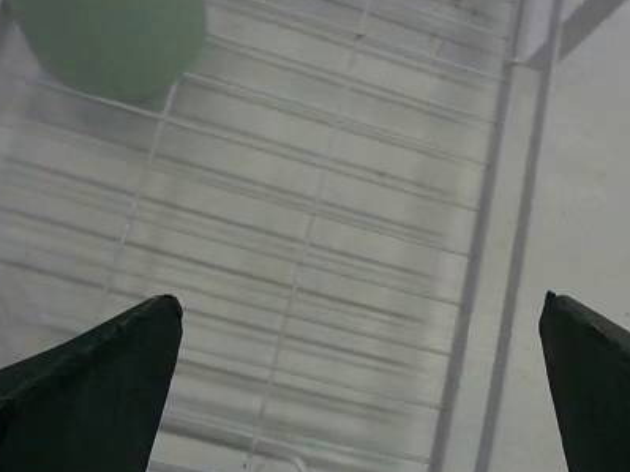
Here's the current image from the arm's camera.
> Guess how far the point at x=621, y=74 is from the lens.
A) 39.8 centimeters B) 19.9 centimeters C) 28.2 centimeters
A
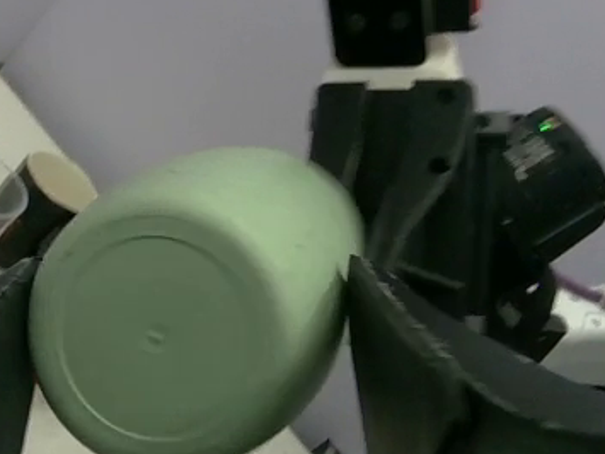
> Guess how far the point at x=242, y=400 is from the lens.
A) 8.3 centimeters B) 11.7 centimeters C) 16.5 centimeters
B
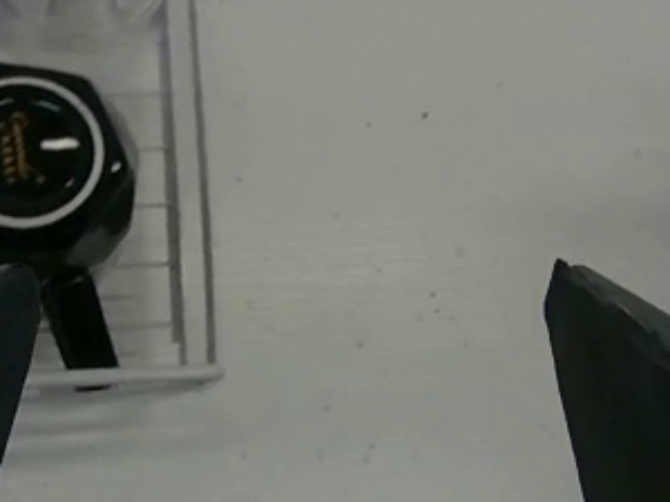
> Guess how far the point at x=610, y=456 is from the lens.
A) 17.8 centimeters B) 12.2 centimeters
B
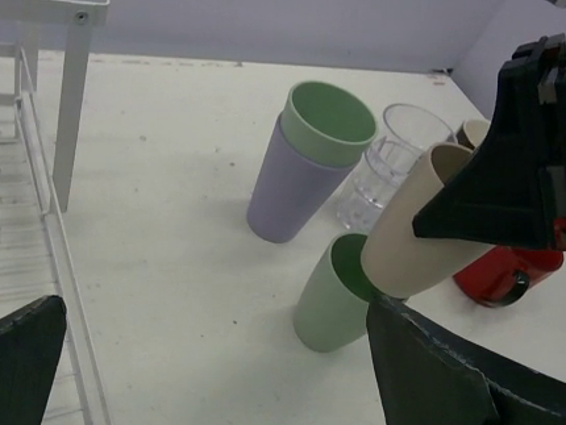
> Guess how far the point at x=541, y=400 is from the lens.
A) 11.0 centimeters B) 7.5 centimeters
B
